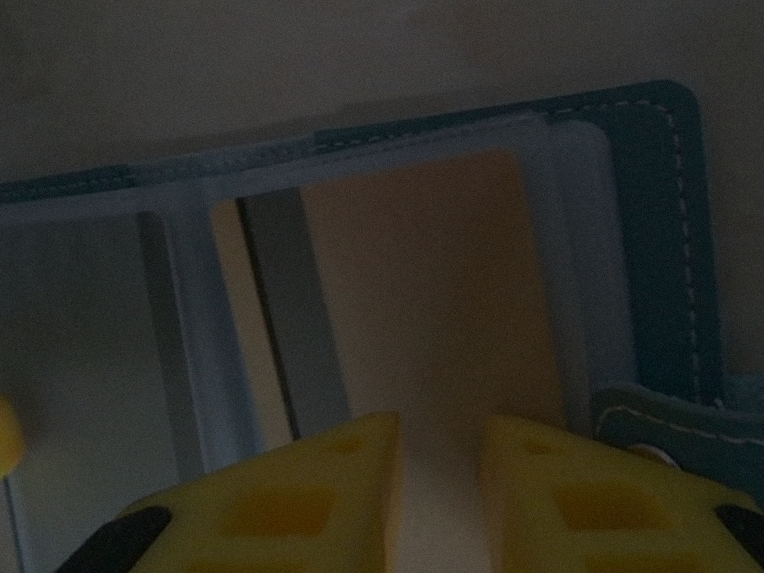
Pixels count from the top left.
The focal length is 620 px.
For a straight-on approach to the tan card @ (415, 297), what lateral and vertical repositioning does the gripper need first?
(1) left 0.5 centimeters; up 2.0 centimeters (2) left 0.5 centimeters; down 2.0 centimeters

1

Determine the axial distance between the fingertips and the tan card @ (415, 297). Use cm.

0.9 centimeters

